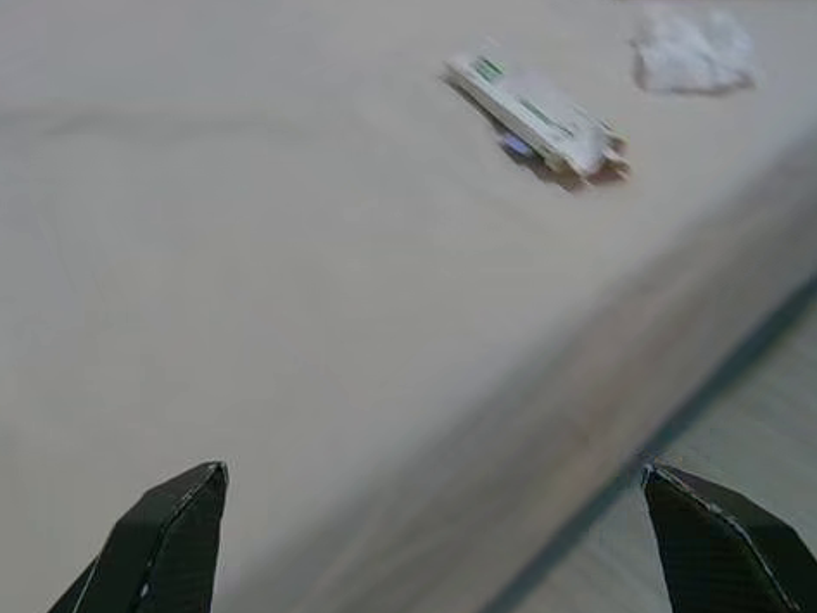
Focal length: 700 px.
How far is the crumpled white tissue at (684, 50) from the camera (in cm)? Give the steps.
Real size ≈ 7.9 cm
Opposite edges: (634, 50), (752, 50)
Apparent size = 752 - 634 = 118 px
Depth = focal length × real size / apparent size = 700 × 7.9 / 118 = 46.9 cm
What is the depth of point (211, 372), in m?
0.295
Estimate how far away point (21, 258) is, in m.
0.334
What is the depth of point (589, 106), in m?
0.445
